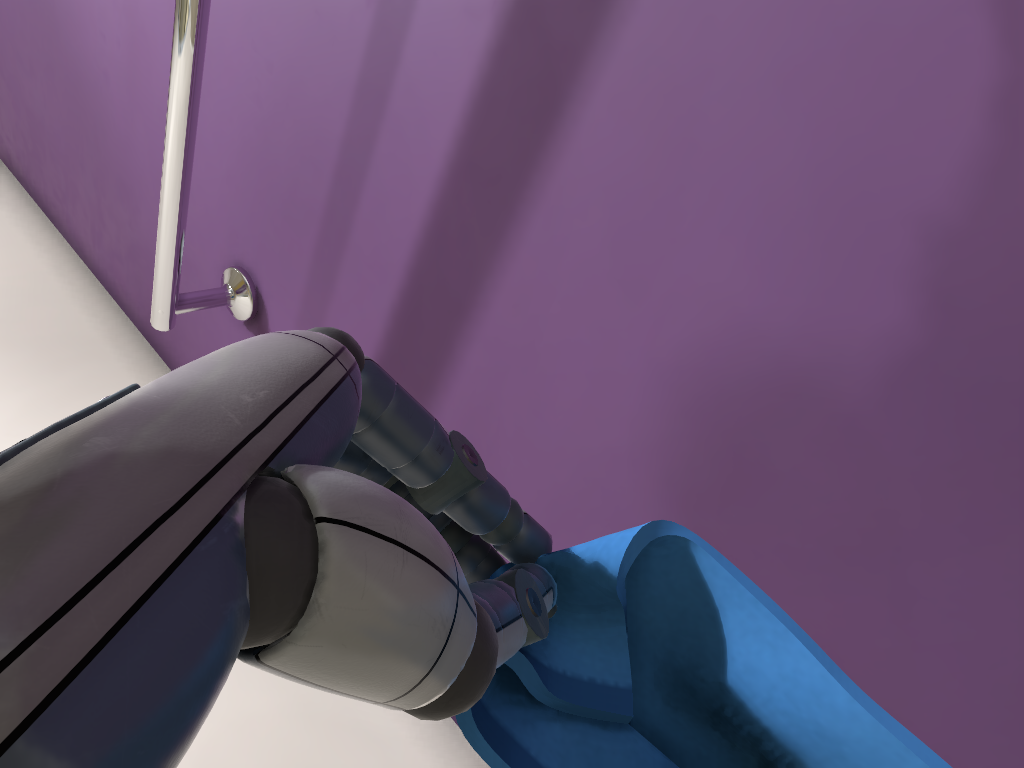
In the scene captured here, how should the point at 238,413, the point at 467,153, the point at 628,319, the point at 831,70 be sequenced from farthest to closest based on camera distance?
the point at 467,153
the point at 628,319
the point at 831,70
the point at 238,413

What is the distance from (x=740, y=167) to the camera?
265 millimetres

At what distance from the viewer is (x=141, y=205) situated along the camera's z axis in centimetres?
60.6

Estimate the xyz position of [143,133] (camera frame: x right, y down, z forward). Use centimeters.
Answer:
(-34.0, -23.1, 56.6)

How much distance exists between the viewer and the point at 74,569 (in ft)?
0.182

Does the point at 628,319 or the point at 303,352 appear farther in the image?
the point at 628,319

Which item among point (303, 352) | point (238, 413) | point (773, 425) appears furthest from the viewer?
point (773, 425)

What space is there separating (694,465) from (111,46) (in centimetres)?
62.5

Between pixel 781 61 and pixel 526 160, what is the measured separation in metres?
0.130

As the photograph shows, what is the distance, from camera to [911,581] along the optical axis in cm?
26.9

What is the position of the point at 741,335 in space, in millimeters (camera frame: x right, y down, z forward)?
(107, -23, 284)

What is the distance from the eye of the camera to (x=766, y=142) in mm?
256

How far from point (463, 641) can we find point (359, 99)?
37.6 centimetres

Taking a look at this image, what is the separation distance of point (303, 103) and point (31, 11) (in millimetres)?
458

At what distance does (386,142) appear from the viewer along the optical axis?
38.6 cm

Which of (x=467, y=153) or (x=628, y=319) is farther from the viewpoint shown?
(x=467, y=153)

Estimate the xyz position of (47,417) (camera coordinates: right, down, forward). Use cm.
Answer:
(-43.2, 3.1, 56.9)

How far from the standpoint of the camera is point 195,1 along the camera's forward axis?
1.150ft

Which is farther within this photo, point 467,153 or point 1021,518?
point 467,153

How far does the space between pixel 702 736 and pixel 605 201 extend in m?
0.233

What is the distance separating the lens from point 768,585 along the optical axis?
0.310 meters

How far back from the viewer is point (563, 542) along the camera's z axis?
38.7 centimetres

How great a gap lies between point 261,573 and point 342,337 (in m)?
0.066
